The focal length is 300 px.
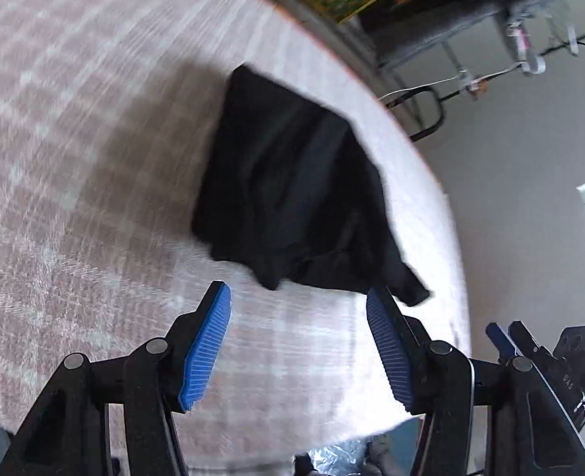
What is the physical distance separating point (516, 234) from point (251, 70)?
1.31 metres

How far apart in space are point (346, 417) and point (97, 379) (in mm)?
307

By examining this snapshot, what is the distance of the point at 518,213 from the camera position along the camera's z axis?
1.06 m

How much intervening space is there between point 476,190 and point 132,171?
4.971 feet

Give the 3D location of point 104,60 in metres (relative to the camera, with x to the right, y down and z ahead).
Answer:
(-0.182, -0.165, 0.200)

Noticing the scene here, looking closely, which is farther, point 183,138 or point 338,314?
point 338,314

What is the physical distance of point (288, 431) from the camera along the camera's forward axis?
23.7 centimetres

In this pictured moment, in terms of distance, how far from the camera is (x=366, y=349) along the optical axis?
35.1 centimetres

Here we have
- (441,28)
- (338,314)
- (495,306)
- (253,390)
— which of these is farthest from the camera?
(495,306)

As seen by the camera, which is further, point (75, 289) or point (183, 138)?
point (183, 138)

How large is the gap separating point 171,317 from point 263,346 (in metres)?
0.09

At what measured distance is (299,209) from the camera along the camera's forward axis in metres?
0.27

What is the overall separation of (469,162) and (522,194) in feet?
1.19

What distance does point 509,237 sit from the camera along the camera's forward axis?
1075mm

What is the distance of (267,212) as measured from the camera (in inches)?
9.72

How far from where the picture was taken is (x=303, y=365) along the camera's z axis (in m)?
0.28

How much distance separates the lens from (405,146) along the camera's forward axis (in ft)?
2.27

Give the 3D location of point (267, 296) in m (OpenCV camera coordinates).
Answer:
(-0.023, 0.054, 0.269)

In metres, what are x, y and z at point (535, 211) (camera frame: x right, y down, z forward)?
(1.102, -0.096, 0.995)

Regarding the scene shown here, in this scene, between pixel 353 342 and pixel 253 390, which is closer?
pixel 253 390

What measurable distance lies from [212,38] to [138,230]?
0.27m

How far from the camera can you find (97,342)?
159 millimetres

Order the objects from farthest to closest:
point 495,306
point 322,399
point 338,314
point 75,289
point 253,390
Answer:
1. point 495,306
2. point 338,314
3. point 322,399
4. point 253,390
5. point 75,289
